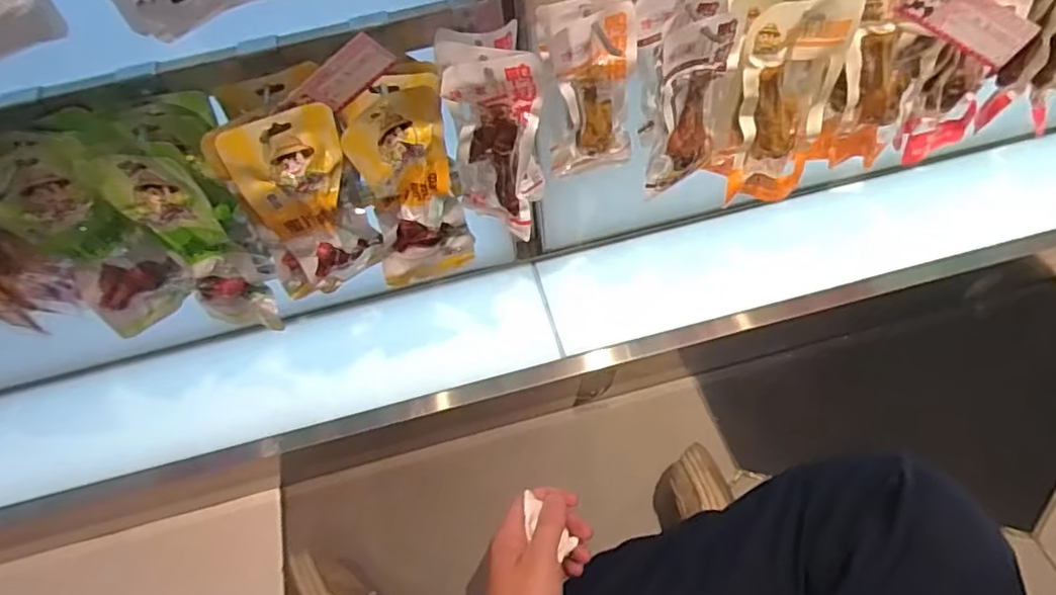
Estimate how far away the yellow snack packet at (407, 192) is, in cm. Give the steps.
Endpoints: (383, 75), (429, 280)
Actual span ≈ 17.8 cm
Apparent span = √((429 − 383)² + (280 − 75)²) = 210 px
Focal length ≈ 630 px
Distance from the camera = focal length × actual span ÷ apparent span = 630 × 17.8 ÷ 210 = 53.4 cm
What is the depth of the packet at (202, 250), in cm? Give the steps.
Endpoints: (118, 153), (278, 329)
Actual span ≈ 19.5 cm
Apparent span = √((278 − 118)² + (329 − 153)²) = 238 px
Distance from the camera = focal length × actual span ÷ apparent span = 630 × 19.5 ÷ 238 = 51.6 cm
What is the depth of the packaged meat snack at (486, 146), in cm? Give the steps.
Endpoints: (508, 51), (523, 242)
Actual span ≈ 16.2 cm
Apparent span = √((523 − 508)² + (242 − 51)²) = 192 px
Distance from the camera = focal length × actual span ÷ apparent span = 630 × 16.2 ÷ 192 = 53.2 cm
